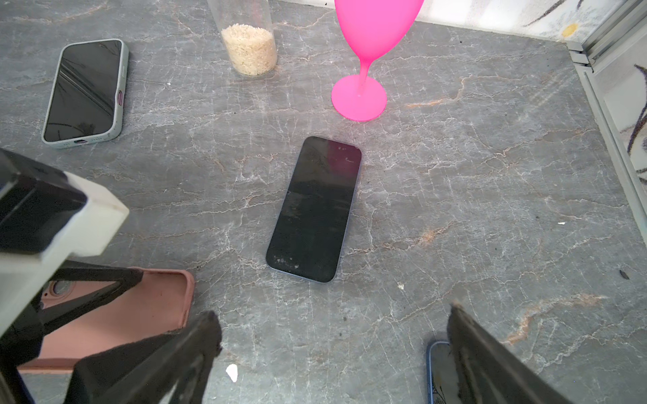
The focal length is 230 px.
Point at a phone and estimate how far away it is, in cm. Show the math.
Position in the image: (306, 241)
Opposite edges: (297, 276), (331, 140)
Size in the image = √((331 - 297)² + (276 - 140)²) = 140 px
Actual size ≈ 14.5 cm
Depth = focal length · actual size / size in the image = 230 · 14.5 / 140 = 23.8 cm
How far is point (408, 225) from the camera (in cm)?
24.8
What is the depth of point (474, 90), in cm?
32.8
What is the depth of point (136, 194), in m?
0.243
